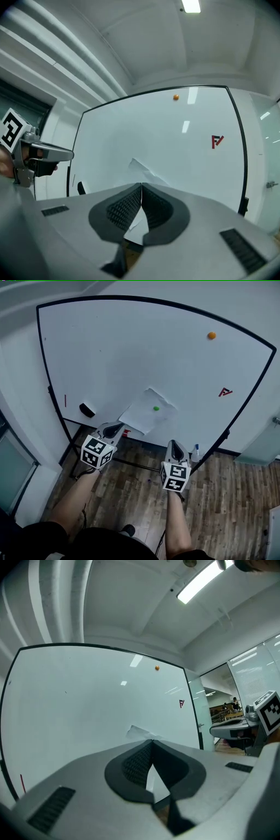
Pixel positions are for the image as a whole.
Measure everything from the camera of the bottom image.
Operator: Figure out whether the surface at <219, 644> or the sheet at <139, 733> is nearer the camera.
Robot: The sheet at <139, 733>, it seems.
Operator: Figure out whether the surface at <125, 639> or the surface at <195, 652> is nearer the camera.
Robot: The surface at <125, 639>, it seems.
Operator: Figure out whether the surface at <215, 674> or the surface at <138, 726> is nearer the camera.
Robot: The surface at <138, 726>, it seems.
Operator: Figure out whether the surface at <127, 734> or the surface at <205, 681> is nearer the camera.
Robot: The surface at <127, 734>, it seems.
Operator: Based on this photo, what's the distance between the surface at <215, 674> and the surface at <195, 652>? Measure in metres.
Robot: ~0.96 meters
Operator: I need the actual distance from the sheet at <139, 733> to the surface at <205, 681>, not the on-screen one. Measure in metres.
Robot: That's roughly 2.90 meters.
